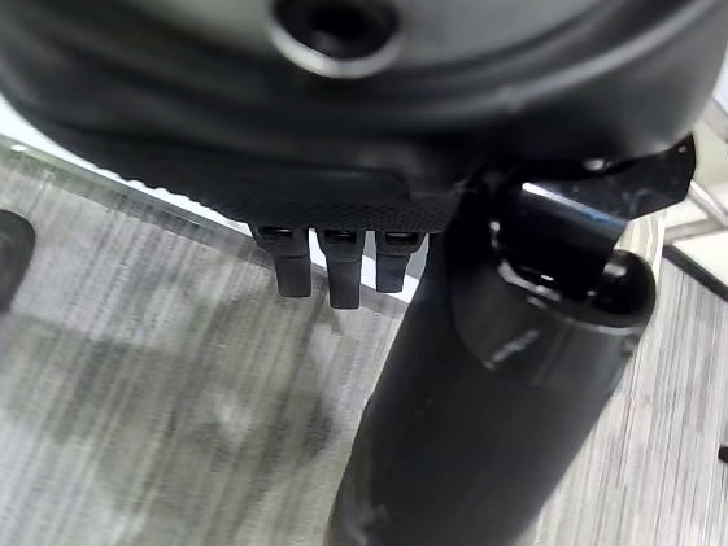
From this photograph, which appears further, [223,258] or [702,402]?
[702,402]

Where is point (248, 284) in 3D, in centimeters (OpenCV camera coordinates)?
(-15.7, 1.7, 55.2)

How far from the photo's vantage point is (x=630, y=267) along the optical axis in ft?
0.218

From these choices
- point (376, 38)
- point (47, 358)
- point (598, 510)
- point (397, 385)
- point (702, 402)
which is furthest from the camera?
point (702, 402)

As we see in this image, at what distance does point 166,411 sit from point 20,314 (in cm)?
18.8

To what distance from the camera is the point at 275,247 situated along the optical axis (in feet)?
0.390

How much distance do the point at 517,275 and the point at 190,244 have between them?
0.534 m

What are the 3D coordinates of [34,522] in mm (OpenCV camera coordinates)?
(-359, 272, 432)

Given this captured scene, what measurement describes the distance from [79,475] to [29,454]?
55 mm

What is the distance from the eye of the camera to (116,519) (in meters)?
0.458

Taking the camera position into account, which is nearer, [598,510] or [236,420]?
[236,420]

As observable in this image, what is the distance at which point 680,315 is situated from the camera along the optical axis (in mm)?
864

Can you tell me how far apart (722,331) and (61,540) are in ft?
4.305

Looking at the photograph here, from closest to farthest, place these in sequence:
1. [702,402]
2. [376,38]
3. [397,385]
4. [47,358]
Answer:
[376,38] < [397,385] < [47,358] < [702,402]

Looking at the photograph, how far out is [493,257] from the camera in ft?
0.201

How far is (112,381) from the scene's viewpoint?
47.8 centimetres

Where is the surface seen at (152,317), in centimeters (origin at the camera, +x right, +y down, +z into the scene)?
(-26.0, 5.6, 50.4)

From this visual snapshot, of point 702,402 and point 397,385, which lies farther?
point 702,402

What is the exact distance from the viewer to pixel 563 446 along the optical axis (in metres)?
0.067

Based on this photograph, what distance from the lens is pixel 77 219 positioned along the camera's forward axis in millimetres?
494

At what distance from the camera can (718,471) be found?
84.1 cm

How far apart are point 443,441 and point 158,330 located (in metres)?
0.510

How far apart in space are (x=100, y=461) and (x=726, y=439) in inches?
49.40
